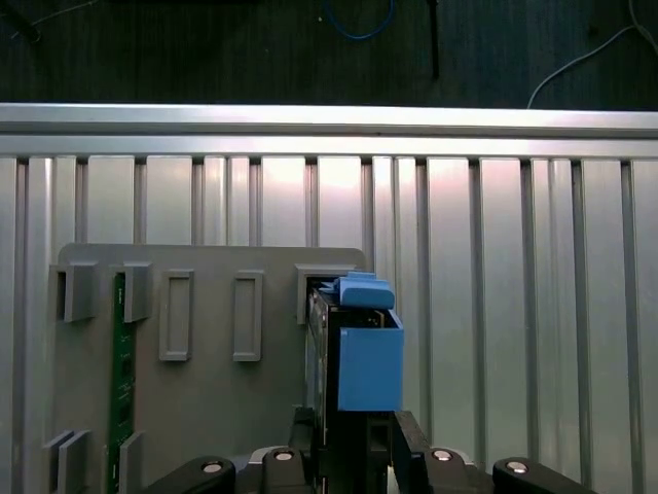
If I'm looking through this camera, how far away is the spot at pixel (x=355, y=360)? A rough figure will do. Around 13 centimeters.
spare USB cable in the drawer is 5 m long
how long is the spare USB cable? 5 m
Which is further off, the point at (x=314, y=138) or the green memory stick at pixel (x=119, y=360)? The point at (x=314, y=138).
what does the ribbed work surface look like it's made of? It looks like aluminium or a similar bare metal.
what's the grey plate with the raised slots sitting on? a ridged, silvery surface
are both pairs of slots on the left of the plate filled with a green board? no, just one
Give me the range from the camera to the point at (x=321, y=189). A rough figure will do. Around 29 centimeters.
